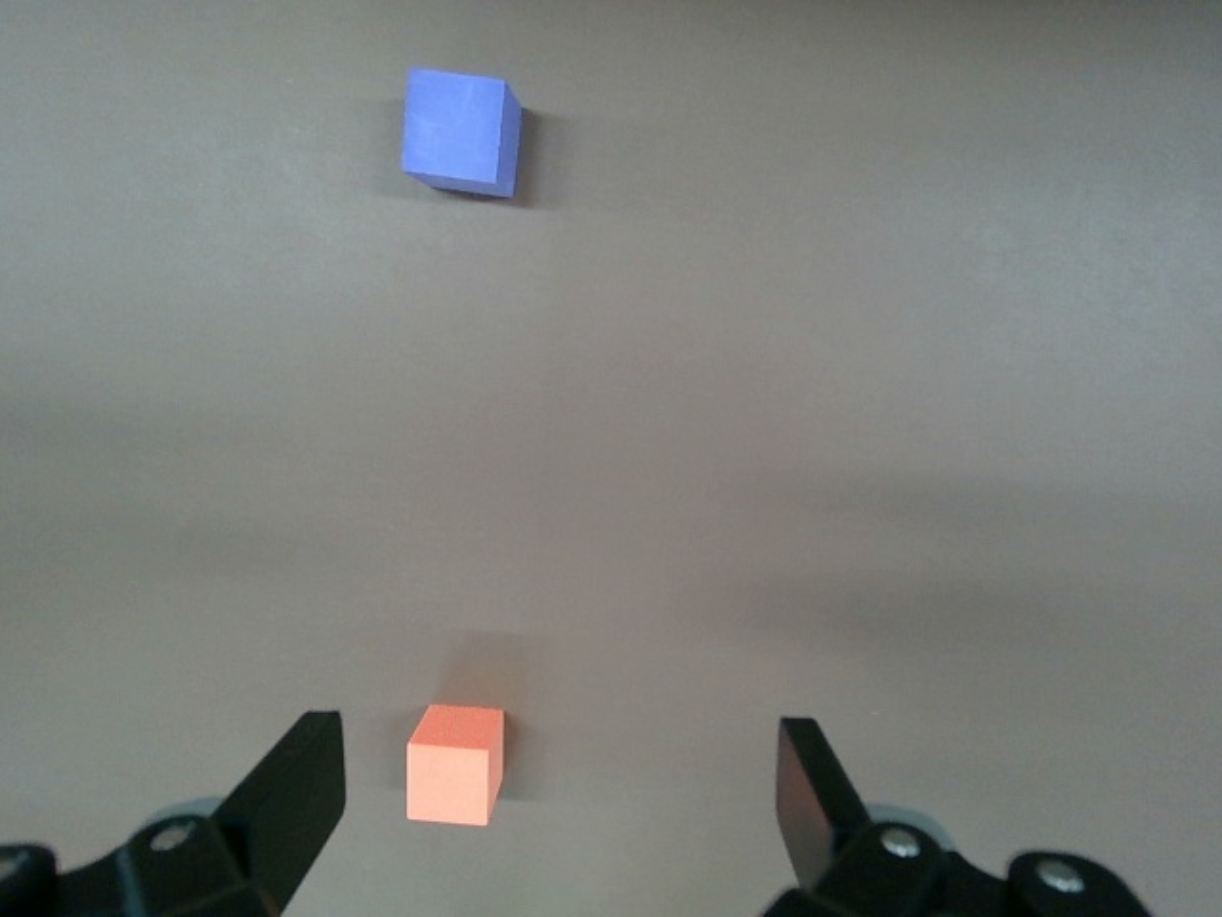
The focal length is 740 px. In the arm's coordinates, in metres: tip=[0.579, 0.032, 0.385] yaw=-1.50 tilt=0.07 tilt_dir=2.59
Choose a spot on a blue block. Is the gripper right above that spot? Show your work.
Blue block: pixel (461, 115)
Where the gripper would land: (618, 451)
Gap right in the picture ≈ -0.090 m
Gap up in the picture ≈ 0.214 m
Picture right, in the arm's axes = (cos(yaw), sin(yaw)) = (cos(-1.50), sin(-1.50)) = (0.071, -0.997)
Picture up, in the arm's axes = (-sin(yaw), cos(yaw)) = (0.997, 0.071)
Move = gap right × picture right + gap up × picture up = -0.090 × (0.071, -0.997) + 0.214 × (0.997, 0.071) = (0.207, 0.105) m
Goal = tip + move = (0.579, 0.032) + (0.207, 0.105) = (0.786, 0.137) m
Distance to move = √(0.207² + 0.105²) = 0.232 m
Lined up (within 0.02 m)? 0.232 ≥ 0.02, so no
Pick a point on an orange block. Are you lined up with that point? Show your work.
Orange block: pixel (455, 746)
Where the gripper would land: (618, 451)
Gap right in the picture ≈ -0.120 m
Gap up in the picture ≈ -0.211 m
Picture right, in the arm's axes = (cos(yaw), sin(yaw)) = (cos(-1.50), sin(-1.50)) = (0.071, -0.997)
Picture up, in the arm's axes = (-sin(yaw), cos(yaw)) = (0.997, 0.071)
Move = gap right × picture right + gap up × picture up = -0.120 × (0.071, -0.997) + (-0.211) × (0.997, 0.071) = (-0.219, 0.105) m
Goal = tip + move = (0.579, 0.032) + (-0.219, 0.105) = (0.360, 0.137) m
Distance to move = √((-0.219)² + 0.105²) = 0.243 m
Lined up (within 0.02 m)? 0.243 ≥ 0.02, so no
